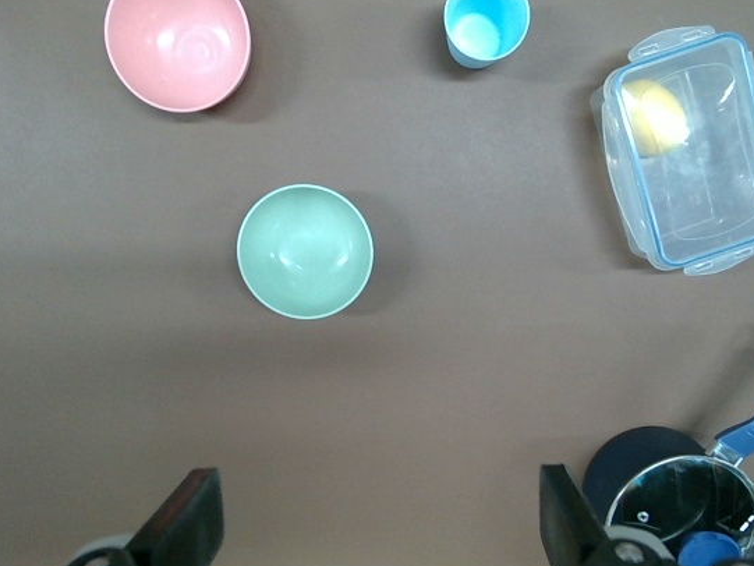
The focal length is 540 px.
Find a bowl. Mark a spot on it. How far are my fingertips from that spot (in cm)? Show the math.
Where the fingertips would meet: at (383, 473), depth: about 16.4 cm
Bowl: at (179, 34), depth: about 54.0 cm
Ahead = object depth - fingertip depth = 54.0 - 16.4 = 37.6 cm
Right of the fingertips: about -23.1 cm
Down from the fingertips: about -30.5 cm
Distance = sqrt(ahead^2 + right^2 + down^2) = sqrt(37.6^2 + (-23.1)^2 + (-30.5)^2) = 53.6 cm
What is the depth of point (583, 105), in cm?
57.5
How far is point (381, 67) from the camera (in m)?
0.563
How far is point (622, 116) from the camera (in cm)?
50.6
